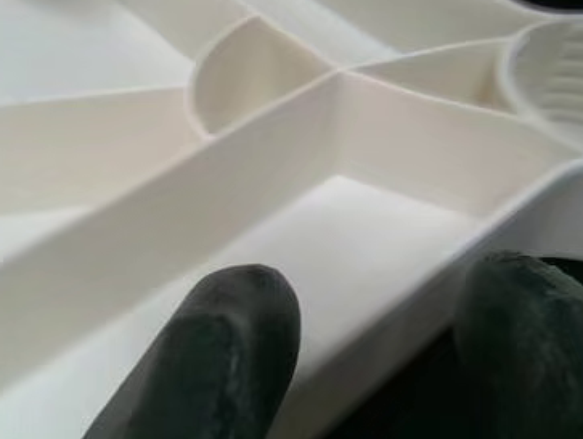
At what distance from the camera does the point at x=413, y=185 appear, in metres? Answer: 0.161 metres
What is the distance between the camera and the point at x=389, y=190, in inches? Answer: 6.4 inches
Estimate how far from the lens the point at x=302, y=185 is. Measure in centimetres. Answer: 16.4 centimetres
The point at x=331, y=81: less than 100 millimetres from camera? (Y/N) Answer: N
